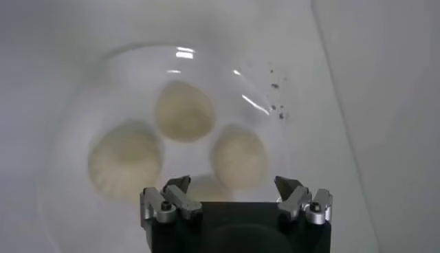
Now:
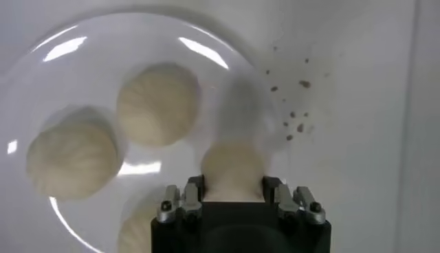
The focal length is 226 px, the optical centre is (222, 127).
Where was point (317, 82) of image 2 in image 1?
[283, 84]
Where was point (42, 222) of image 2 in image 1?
[93, 234]
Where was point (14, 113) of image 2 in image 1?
[63, 132]
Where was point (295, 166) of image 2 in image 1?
[285, 144]
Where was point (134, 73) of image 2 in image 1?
[159, 90]
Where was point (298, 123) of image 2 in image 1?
[279, 113]
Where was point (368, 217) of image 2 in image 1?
[342, 173]
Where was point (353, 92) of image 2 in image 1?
[306, 87]
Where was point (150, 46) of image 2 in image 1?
[169, 68]
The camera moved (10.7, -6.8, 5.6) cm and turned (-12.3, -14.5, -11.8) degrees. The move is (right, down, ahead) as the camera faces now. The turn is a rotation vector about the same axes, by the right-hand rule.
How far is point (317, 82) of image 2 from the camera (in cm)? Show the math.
In image 1: (283, 84)
Lens distortion: small
With the camera's turn undone = (283, 84) rotated by (12.3, 14.5, 11.8) degrees = (372, 45)
Parallax in x = 372 - 317 = 55 px
Pixels from centre = 372 - 222 = 150 px
Depth = (focal length * move right - pixels from centre * move ahead) / parallax = (226 * 10.7 - 150 * 5.6) / 55 = (2418.2 - 840) / 55 = 1578.2 / 55 = 28.7 cm
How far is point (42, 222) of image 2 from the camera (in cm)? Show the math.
In image 1: (93, 234)
Lens distortion: small
With the camera's turn undone = (93, 234) rotated by (12.3, 14.5, 11.8) degrees = (154, 154)
Parallax in x = 154 - 42 = 112 px
Pixels from centre = 154 - 222 = -68 px
Depth = (focal length * move right - pixels from centre * move ahead) / parallax = (226 * 10.7 - (-68) * 5.6) / 112 = (2418.2 - (-380.8)) / 112 = 2799 / 112 = 25.0 cm
